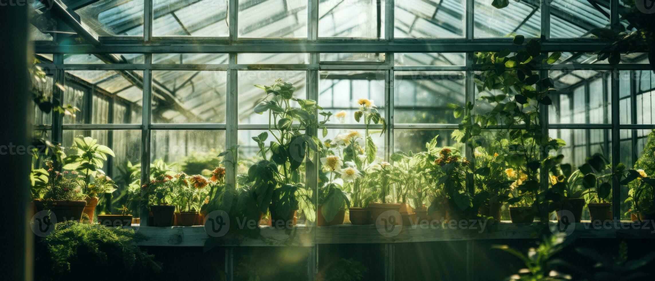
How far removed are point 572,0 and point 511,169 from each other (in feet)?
6.28

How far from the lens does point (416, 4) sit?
4406 millimetres

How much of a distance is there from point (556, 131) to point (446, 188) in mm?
1464

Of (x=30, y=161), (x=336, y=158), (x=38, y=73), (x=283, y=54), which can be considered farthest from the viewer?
(x=283, y=54)

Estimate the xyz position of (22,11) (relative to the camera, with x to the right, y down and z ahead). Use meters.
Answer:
(-0.47, -0.20, 0.65)

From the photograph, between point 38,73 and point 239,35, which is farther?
point 239,35

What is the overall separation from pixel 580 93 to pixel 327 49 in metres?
2.60

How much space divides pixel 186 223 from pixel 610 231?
3893mm

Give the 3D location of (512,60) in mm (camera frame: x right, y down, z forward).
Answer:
(1691, -733, 3898)

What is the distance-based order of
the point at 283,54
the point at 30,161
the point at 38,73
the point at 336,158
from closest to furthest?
1. the point at 30,161
2. the point at 38,73
3. the point at 336,158
4. the point at 283,54

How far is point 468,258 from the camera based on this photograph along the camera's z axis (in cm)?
401

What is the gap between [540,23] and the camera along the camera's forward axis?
14.3 ft

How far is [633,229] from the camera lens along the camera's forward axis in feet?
12.7

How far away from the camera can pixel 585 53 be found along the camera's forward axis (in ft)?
13.9

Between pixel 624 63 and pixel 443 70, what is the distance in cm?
182

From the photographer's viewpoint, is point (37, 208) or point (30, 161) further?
point (37, 208)

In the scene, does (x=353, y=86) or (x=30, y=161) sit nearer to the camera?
(x=30, y=161)

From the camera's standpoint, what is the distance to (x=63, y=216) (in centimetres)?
380

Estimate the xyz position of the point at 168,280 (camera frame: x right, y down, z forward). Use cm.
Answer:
(-147, 129, 394)

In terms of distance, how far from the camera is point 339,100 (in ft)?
14.3

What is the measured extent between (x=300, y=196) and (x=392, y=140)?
3.78 feet

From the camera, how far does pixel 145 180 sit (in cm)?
415

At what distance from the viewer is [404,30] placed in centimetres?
440
